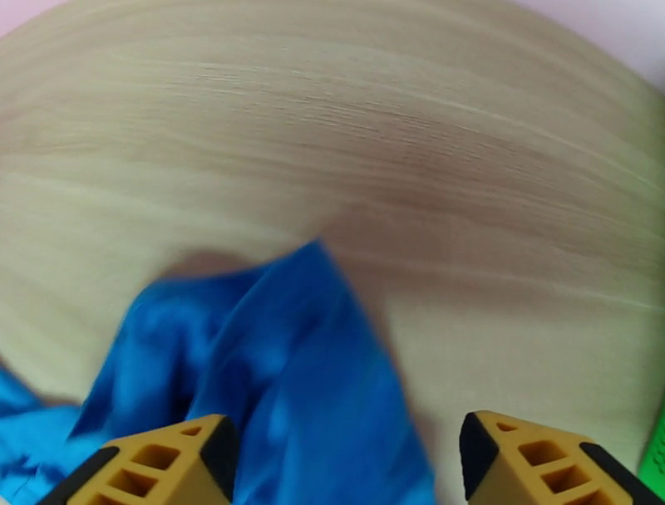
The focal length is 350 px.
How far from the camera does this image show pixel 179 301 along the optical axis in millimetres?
137

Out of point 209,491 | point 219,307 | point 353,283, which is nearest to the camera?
point 209,491

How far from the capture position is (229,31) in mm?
170

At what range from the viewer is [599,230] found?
160mm

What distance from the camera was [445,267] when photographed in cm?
15.9

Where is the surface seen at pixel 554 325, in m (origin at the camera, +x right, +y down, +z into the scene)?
(0.111, 0.034, 0.156)

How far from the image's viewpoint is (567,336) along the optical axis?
15.5cm

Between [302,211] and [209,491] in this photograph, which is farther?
[302,211]

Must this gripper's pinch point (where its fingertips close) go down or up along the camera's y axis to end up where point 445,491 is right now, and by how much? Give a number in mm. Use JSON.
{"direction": "down", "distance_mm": 74}

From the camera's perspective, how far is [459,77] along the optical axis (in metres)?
0.167

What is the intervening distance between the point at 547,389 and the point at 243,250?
172mm

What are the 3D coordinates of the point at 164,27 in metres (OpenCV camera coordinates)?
(-0.123, -0.160, 0.172)

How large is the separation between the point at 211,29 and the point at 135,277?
0.157 meters

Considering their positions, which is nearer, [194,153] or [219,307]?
[219,307]

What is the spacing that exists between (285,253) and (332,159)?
5.0 centimetres

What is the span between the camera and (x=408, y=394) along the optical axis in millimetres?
154

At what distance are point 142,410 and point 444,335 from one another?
14.3 cm

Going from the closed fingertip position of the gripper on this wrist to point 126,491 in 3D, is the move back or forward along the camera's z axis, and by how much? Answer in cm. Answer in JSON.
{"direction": "back", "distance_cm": 3.9}

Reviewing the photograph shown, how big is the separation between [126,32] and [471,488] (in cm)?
32.0

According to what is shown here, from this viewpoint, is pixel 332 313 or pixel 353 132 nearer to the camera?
pixel 332 313

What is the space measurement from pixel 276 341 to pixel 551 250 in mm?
143

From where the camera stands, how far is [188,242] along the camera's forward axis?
6.29 inches

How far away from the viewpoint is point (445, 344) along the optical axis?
0.156 metres

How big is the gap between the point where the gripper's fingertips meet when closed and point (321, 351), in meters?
0.051

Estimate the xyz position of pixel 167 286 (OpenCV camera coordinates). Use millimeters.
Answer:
(-79, 12, 142)

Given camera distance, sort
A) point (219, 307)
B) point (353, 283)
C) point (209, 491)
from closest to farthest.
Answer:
point (209, 491), point (219, 307), point (353, 283)

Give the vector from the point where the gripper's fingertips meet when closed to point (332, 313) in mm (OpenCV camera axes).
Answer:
(-6, -28, 51)
